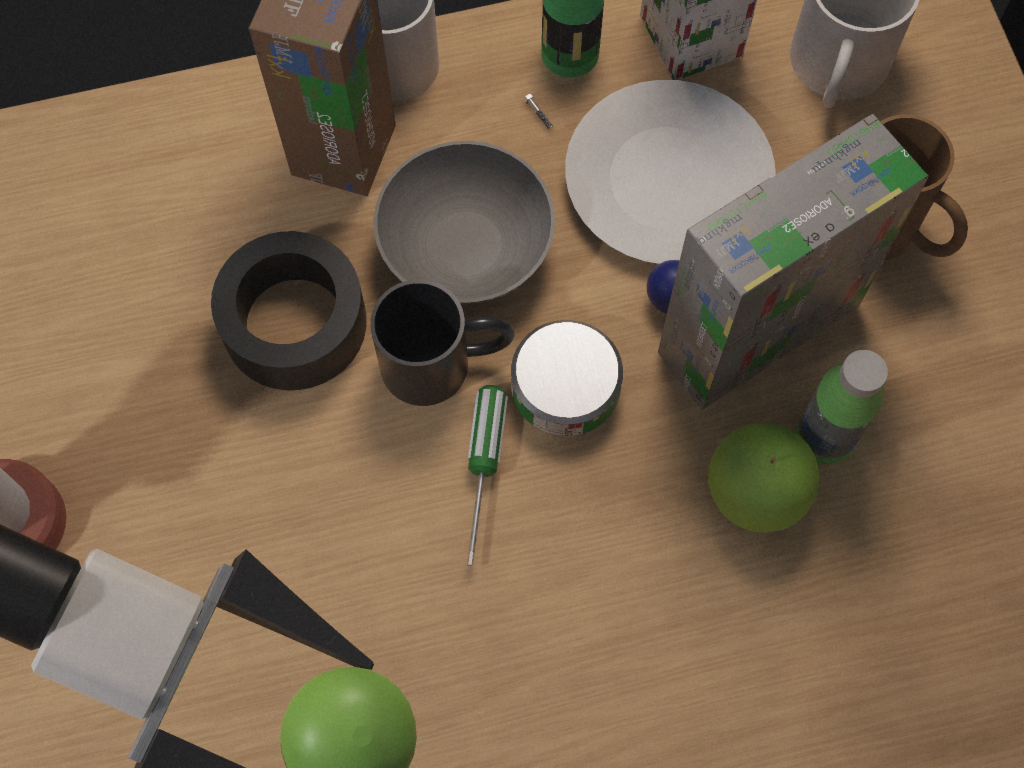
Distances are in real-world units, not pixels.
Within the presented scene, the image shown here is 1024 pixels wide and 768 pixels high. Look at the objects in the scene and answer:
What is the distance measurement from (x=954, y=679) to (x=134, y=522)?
0.612 m

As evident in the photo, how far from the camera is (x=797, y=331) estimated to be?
3.581 ft

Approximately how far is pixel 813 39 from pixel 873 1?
8.5 centimetres

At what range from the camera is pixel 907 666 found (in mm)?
1047

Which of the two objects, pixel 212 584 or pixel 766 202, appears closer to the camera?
pixel 212 584

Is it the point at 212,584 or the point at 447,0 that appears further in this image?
the point at 447,0

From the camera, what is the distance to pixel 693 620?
1.059m

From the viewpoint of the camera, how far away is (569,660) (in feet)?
3.441

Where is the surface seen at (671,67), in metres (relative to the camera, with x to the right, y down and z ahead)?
(0.133, -0.265, 1.215)

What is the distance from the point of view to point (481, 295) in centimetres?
113.4

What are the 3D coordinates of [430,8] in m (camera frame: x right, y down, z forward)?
(-0.064, -0.294, 1.138)

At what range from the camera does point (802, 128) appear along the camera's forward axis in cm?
120.8

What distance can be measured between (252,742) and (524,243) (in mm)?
434

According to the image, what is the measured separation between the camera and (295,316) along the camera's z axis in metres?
1.147

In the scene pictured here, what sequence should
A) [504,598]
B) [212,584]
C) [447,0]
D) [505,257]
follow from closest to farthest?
[212,584], [504,598], [505,257], [447,0]

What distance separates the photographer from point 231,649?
1052 mm

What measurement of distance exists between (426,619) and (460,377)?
7.28 inches

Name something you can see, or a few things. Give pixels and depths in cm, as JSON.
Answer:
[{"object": "bottle", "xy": [844, 406], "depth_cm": 100.4}, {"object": "bolt", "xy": [538, 111], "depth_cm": 120.8}]
